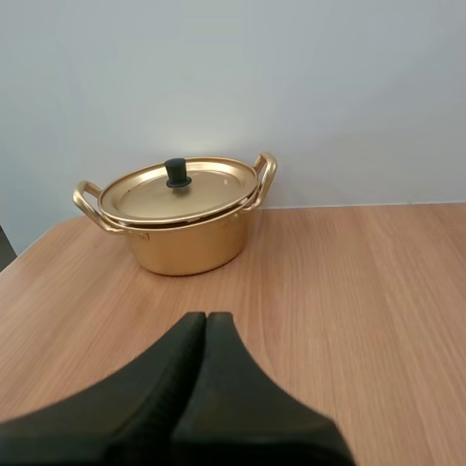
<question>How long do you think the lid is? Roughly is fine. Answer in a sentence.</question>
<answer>It's about 0.16 meters long.</answer>
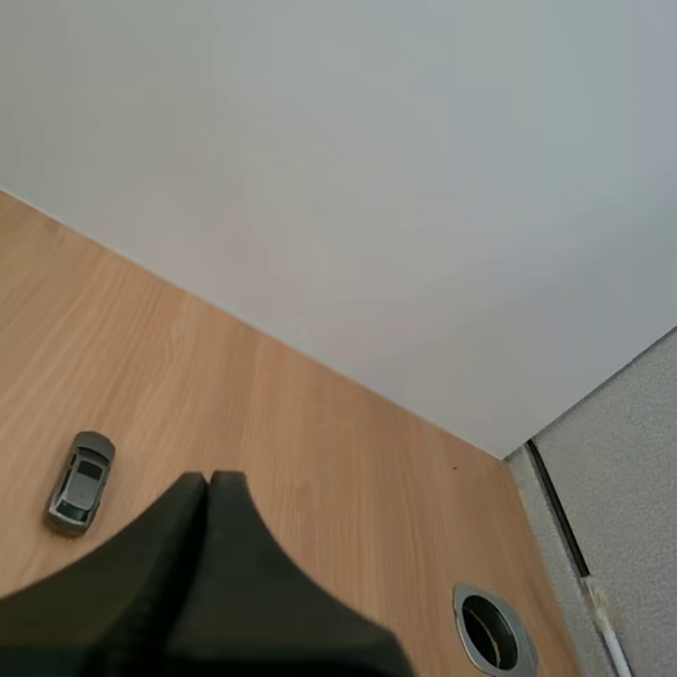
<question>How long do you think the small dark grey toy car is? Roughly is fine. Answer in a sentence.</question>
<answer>It's about 0.07 meters long.</answer>
